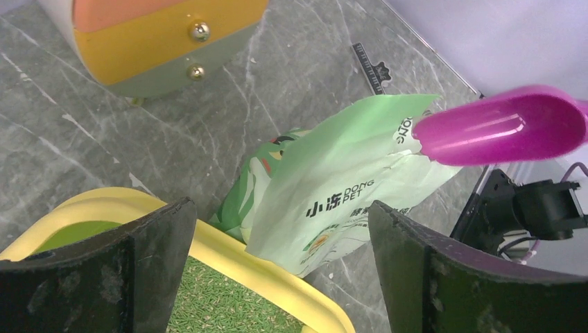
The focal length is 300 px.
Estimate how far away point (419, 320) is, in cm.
8.7
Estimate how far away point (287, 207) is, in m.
0.206
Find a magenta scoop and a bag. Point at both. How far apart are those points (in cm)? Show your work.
Magenta scoop: pixel (521, 125), depth: about 23.1 cm
Bag: pixel (317, 173), depth: about 19.5 cm
Offset in the image plane: about 16.7 cm
Depth offset = 23.1 - 19.5 = 3.6 cm
Total distance = sqrt(offset in the image plane^2 + depth offset^2) = sqrt(16.7^2 + 3.6^2) = 17.1 cm
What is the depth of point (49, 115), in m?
0.379
